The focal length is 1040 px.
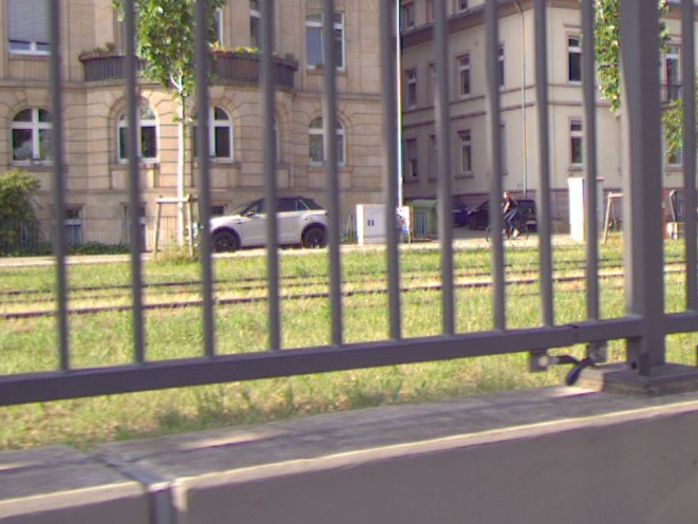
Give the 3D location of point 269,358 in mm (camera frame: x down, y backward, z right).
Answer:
(428, -4906, -365)

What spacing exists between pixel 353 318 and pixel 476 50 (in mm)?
5023

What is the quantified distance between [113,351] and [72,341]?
35 cm

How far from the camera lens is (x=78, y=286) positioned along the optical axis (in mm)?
10616

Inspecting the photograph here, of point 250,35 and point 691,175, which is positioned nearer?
point 250,35

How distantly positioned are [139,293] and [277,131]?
28.7 m

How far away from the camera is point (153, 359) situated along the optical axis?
4874mm

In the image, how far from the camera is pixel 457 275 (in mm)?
11045

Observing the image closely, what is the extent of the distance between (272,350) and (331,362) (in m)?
0.48

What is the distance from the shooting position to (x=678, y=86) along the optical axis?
7.84 ft

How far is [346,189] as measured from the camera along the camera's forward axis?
4050 centimetres

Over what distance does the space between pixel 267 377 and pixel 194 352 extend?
0.99 m

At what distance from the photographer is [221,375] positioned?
451cm

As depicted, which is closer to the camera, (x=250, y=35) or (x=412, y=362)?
(x=250, y=35)

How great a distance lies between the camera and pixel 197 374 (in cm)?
447

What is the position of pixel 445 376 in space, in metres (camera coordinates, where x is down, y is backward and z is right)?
(0.43, -4.14, 0.39)

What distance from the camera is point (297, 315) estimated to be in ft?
22.9

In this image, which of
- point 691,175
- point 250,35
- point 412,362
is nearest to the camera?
point 250,35

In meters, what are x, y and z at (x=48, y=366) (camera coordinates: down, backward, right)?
(0.44, -4.75, -1.33)

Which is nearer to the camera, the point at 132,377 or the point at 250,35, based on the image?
the point at 250,35

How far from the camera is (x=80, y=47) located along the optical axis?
3561 cm

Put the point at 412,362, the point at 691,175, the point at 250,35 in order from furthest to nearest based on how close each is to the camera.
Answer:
the point at 412,362 → the point at 691,175 → the point at 250,35

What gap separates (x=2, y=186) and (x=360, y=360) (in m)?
28.7
